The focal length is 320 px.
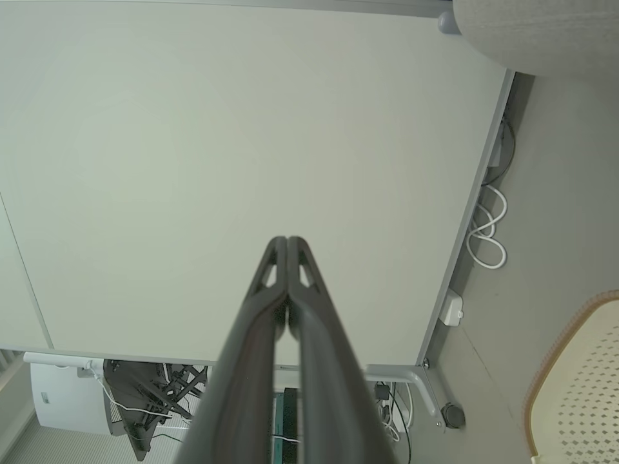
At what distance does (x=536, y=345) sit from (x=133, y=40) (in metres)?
1.012

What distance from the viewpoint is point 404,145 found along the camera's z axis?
0.707m

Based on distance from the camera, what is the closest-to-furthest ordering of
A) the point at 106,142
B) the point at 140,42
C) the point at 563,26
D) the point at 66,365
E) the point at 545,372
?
the point at 563,26 → the point at 545,372 → the point at 140,42 → the point at 106,142 → the point at 66,365

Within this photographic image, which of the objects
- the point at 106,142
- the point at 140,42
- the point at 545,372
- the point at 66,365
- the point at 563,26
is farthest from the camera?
the point at 66,365

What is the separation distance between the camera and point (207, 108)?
2.116ft

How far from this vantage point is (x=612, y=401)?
43.8 cm

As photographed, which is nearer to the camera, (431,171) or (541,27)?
(541,27)

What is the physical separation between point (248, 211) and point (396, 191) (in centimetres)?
35.6

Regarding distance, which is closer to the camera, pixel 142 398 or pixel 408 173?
pixel 408 173

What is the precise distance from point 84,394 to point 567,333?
4.730ft

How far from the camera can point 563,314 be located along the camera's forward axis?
59.0 cm

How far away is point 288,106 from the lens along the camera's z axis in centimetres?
65.4

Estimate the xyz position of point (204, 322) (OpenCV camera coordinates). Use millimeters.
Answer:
(-311, 266, 907)

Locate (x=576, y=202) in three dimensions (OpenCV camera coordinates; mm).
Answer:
(480, -54, 574)

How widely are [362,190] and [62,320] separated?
0.949 meters

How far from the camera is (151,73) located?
1.989 ft

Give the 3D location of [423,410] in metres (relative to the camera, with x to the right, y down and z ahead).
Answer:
(0.407, 0.638, 1.134)

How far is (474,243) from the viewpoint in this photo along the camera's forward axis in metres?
0.880

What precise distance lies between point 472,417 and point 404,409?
1.656 ft

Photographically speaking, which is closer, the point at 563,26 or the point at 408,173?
the point at 563,26

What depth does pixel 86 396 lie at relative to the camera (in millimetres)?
1104

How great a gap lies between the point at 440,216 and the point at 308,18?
1.754 feet

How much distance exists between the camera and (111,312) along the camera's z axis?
87.8cm
